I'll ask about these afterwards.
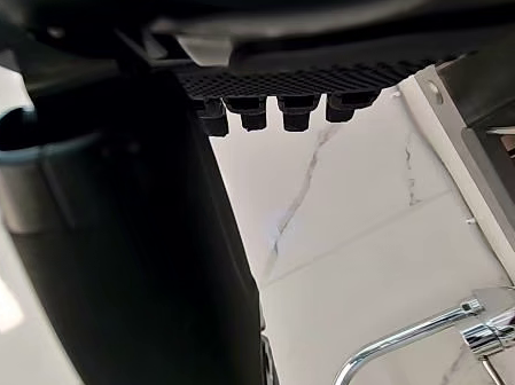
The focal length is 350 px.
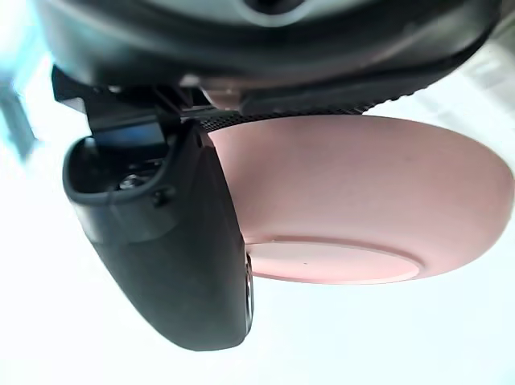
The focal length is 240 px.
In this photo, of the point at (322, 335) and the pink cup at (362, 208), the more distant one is the point at (322, 335).
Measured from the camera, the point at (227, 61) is 44 millimetres away.
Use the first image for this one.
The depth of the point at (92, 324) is 53 millimetres.
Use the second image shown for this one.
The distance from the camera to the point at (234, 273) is 77 millimetres.
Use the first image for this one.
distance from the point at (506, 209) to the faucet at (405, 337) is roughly 208 millimetres
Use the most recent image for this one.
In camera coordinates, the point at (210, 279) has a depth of 67 millimetres.
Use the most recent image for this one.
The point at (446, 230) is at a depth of 91 millimetres.
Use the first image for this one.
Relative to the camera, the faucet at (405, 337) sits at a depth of 438 millimetres.
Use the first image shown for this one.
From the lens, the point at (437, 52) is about 58 millimetres away.
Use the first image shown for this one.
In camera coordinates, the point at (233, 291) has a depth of 64 millimetres.
